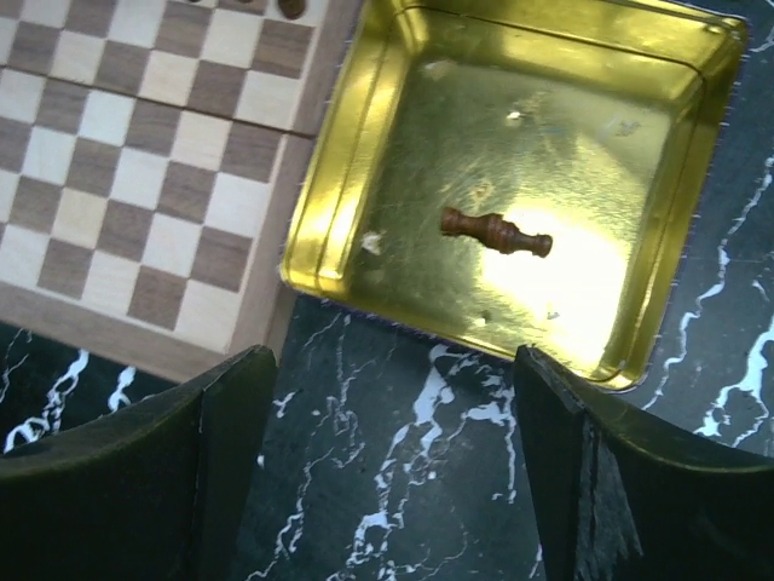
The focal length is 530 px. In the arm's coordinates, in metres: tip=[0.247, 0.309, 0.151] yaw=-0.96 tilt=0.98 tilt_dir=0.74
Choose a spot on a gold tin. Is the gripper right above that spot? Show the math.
Gold tin: pixel (529, 109)
Where the gripper would land: (449, 351)
Gap right in the image ≈ 0.046 m
Gap up in the image ≈ 0.127 m
Image right, in the arm's axes = (cos(yaw), sin(yaw)) = (cos(-0.96), sin(-0.96)) = (0.574, -0.819)
Image up, in the arm's axes = (-sin(yaw), cos(yaw)) = (0.819, 0.574)
Move = gap right × image right + gap up × image up = 0.046 × (0.574, -0.819) + 0.127 × (0.819, 0.574) = (0.130, 0.035) m
Goal = tip + move = (0.247, 0.309) + (0.130, 0.035) = (0.377, 0.344) m
Length of the move = √(0.130² + 0.035²) = 0.135 m
Lined up (within 0.02 m)? 0.135 ≥ 0.02, so no
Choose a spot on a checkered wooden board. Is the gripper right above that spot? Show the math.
Checkered wooden board: pixel (102, 109)
Where the gripper would land: (449, 351)
Gap right in the image ≈ -0.192 m
Gap up in the image ≈ 0.138 m
Image right, in the arm's axes = (cos(yaw), sin(yaw)) = (cos(-0.96), sin(-0.96)) = (0.574, -0.819)
Image up, in the arm's axes = (-sin(yaw), cos(yaw)) = (0.819, 0.574)
Move = gap right × image right + gap up × image up = -0.192 × (0.574, -0.819) + 0.138 × (0.819, 0.574) = (0.003, 0.236) m
Goal = tip + move = (0.247, 0.309) + (0.003, 0.236) = (0.250, 0.545) m
Length of the move = √(0.003² + 0.236²) = 0.236 m
Lined up (within 0.02 m)? 0.236 ≥ 0.02, so no
